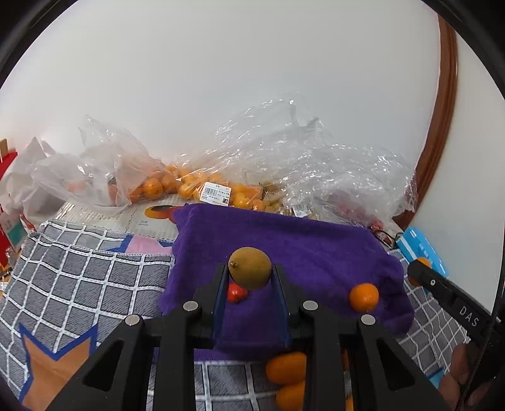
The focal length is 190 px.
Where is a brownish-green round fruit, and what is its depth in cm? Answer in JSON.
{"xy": [250, 268], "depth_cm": 10.9}
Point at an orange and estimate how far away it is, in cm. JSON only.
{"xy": [364, 297], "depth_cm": 20.4}
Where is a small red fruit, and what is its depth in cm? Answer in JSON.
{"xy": [237, 292], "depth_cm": 19.6}
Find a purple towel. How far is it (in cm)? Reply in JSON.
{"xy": [300, 247], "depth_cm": 30.3}
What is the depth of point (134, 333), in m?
0.055
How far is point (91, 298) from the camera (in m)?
0.154
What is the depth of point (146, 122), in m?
0.332
